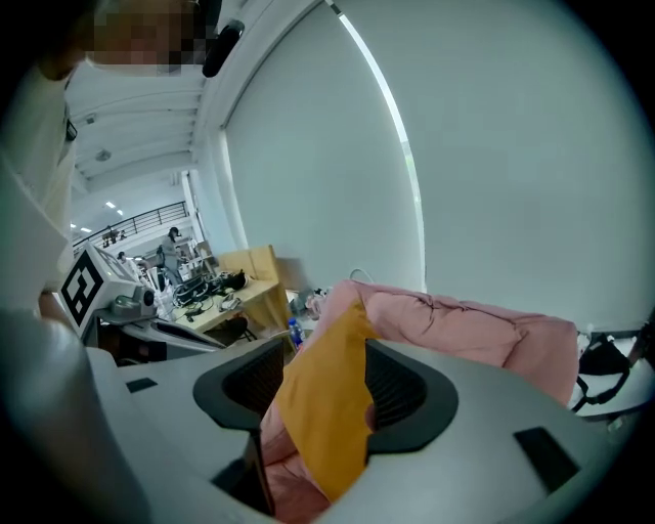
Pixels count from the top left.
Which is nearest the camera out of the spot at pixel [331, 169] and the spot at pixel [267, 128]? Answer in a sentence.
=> The spot at pixel [331, 169] is nearer.
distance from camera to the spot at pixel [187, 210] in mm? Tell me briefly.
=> Roughly 4288 mm.
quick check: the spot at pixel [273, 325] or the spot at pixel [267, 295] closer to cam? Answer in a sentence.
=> The spot at pixel [267, 295] is nearer the lens.
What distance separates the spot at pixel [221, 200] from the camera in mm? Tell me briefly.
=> About 1456 mm.
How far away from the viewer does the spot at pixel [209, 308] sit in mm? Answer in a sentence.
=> That's 844 mm.
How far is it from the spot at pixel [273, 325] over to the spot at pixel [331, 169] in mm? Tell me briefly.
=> Roughly 1303 mm.
